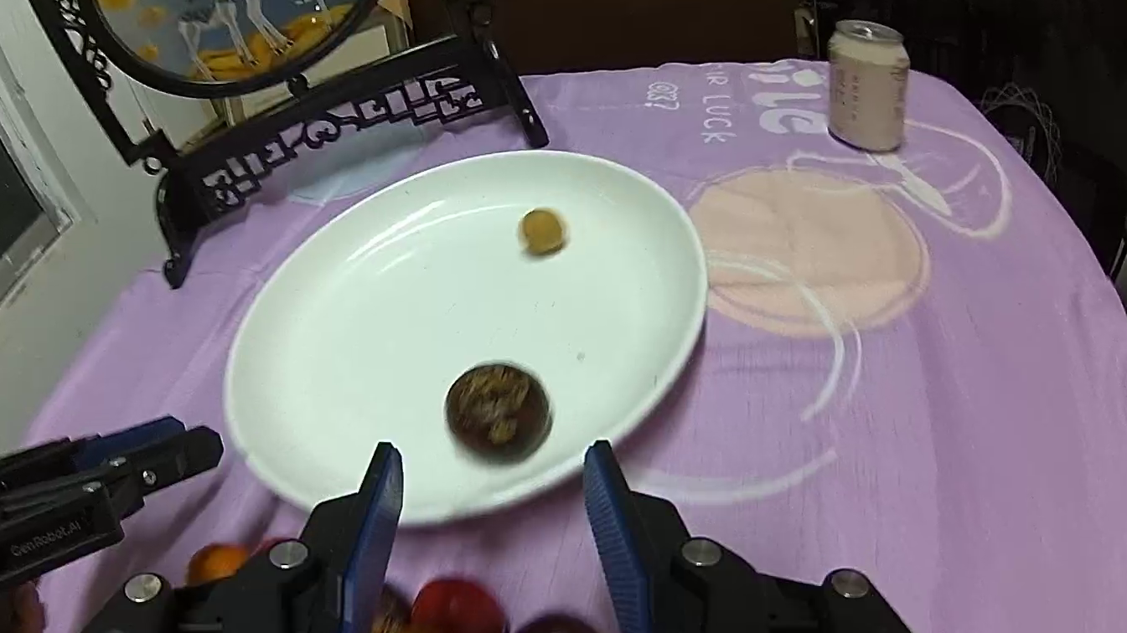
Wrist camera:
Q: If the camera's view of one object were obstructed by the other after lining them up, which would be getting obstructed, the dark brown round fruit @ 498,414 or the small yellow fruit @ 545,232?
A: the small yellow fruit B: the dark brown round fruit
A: A
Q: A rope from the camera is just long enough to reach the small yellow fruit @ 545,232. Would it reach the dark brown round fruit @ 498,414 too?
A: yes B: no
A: A
